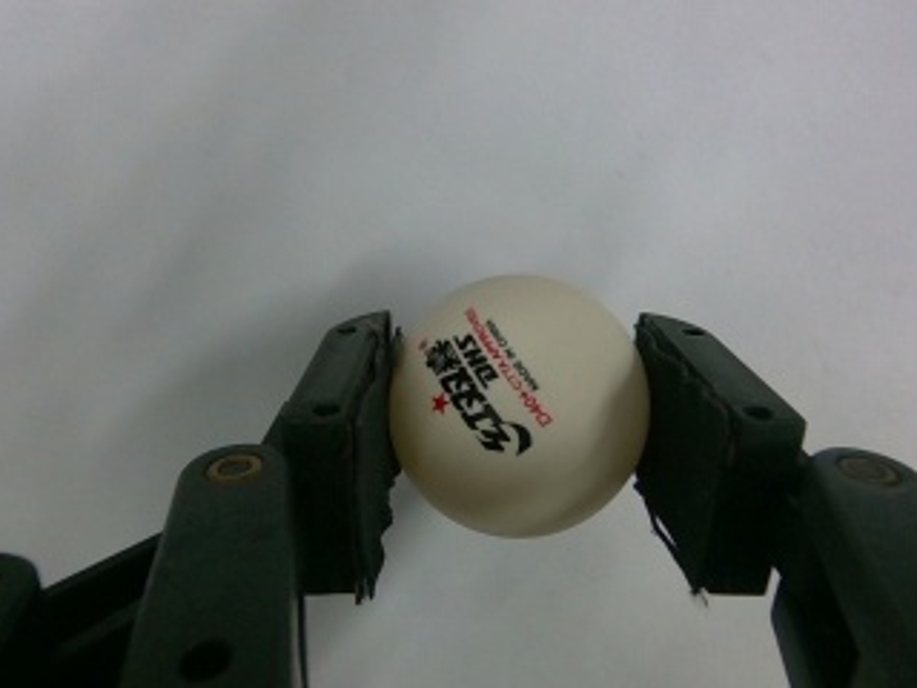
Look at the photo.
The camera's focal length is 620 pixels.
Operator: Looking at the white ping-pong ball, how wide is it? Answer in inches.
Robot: 1.3 inches
